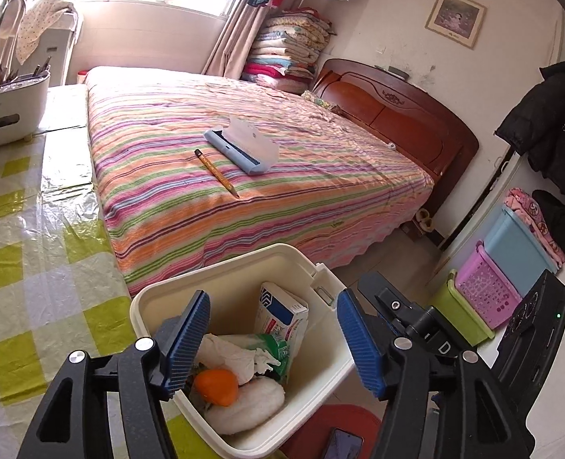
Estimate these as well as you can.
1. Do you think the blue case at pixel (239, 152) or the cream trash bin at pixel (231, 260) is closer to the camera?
I'd say the cream trash bin.
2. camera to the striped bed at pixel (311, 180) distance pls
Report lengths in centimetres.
Estimated at 52.5 cm.
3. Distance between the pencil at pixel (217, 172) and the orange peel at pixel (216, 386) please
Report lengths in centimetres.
Roughly 30.6 cm in a straight line.
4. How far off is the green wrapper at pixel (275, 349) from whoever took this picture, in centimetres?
Close to 26.9 cm.
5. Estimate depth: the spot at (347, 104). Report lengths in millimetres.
Estimated at 2041 mm.
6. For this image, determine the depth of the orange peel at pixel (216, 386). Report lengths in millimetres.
It's about 186 mm away.
